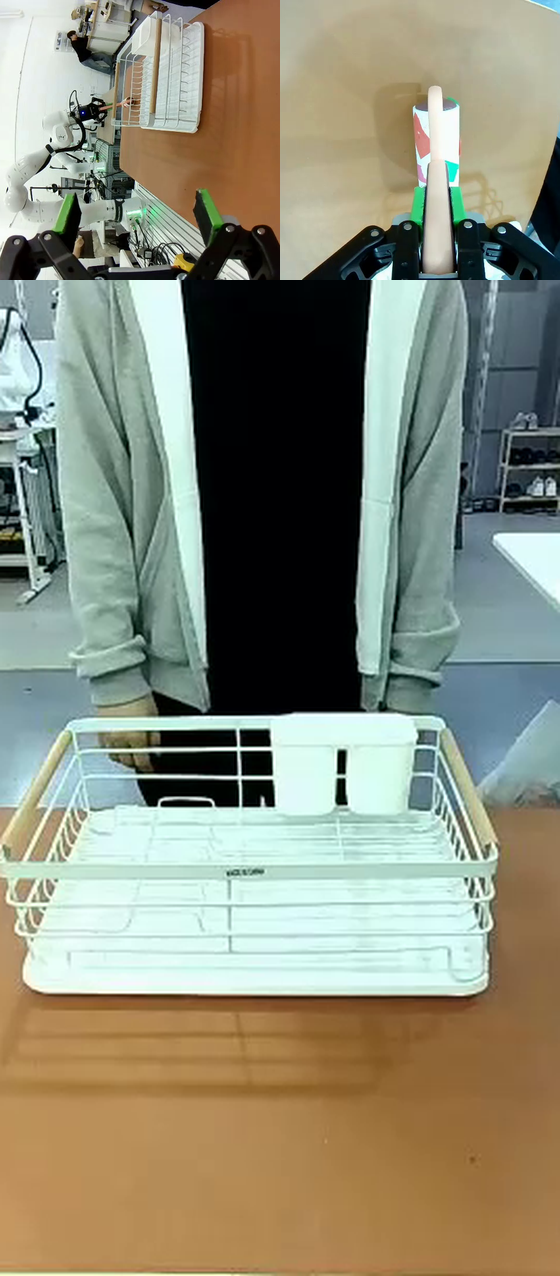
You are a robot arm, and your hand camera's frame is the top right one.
[request] What's the range from the camera to the table located at (337,87)? A rough figure will do.
[reply] About 195 mm.
[request] What's the range from the camera to the roller located at (437,136)? A rough figure will do.
[reply] About 153 mm.
[request] What's the range from the camera to the point at (412,193)? A rough figure will do.
[reply] About 275 mm.
[request] What's the range from the camera to the point at (318,141)? A rough figure will do.
[reply] About 211 mm.
